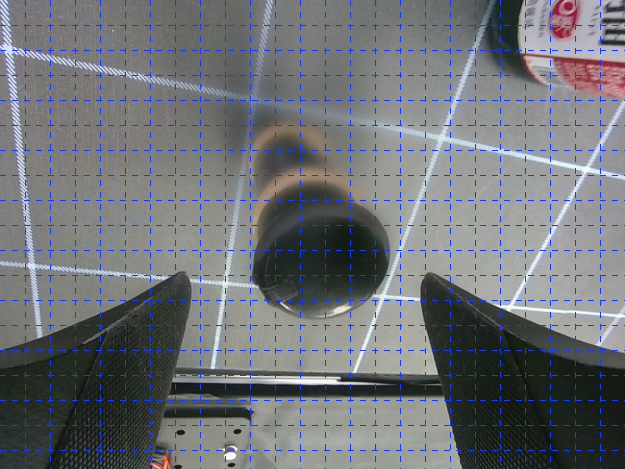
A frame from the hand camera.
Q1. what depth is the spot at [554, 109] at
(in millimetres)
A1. 215 millimetres

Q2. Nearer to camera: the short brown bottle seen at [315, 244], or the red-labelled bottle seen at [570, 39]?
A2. The short brown bottle

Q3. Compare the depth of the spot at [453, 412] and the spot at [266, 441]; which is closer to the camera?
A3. The spot at [453, 412]

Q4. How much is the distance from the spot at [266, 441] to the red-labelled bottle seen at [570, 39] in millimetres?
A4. 316 millimetres

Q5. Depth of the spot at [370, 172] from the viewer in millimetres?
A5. 214 millimetres

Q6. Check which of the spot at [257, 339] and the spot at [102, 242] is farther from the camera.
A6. The spot at [257, 339]

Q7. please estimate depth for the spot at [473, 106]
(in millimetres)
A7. 206 millimetres

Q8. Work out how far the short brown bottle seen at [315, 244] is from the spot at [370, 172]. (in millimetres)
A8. 117 millimetres

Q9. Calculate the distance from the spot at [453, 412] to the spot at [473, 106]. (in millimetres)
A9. 159 millimetres

